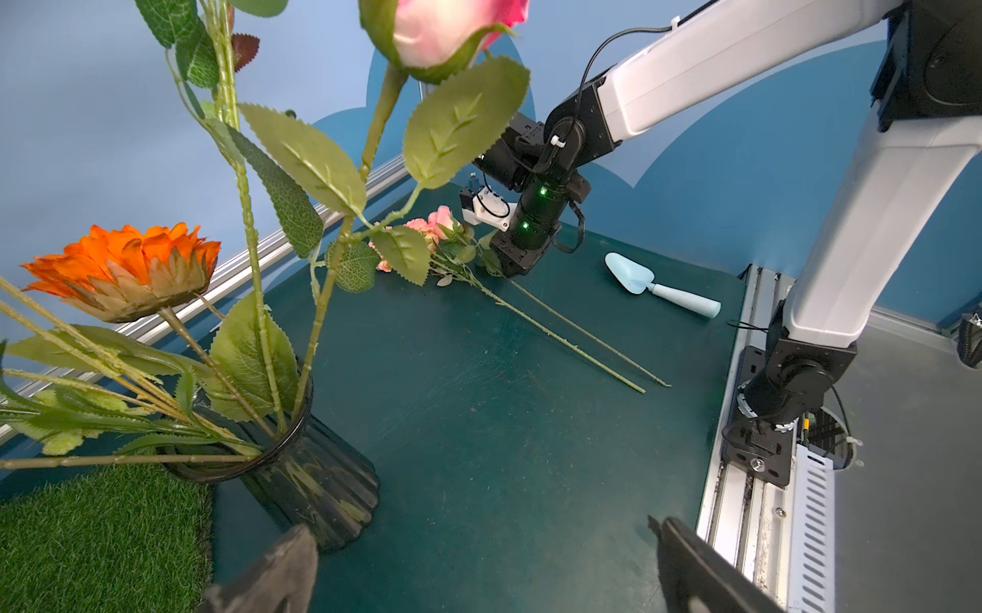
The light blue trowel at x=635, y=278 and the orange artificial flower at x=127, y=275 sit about 60.6 cm from each other.
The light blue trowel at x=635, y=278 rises 2.7 cm from the table.
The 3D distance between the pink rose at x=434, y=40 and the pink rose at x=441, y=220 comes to 49.9 cm.
